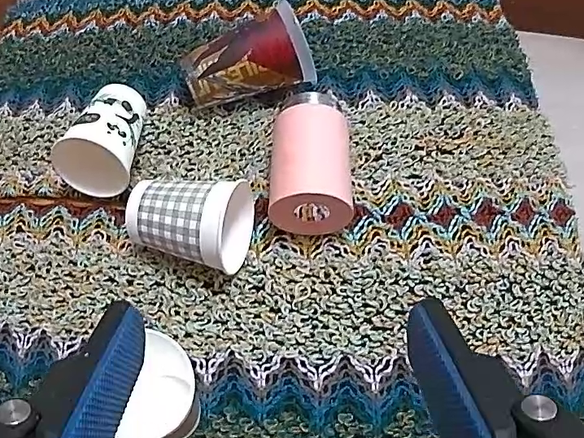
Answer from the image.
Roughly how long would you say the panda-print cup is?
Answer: 4.0 inches.
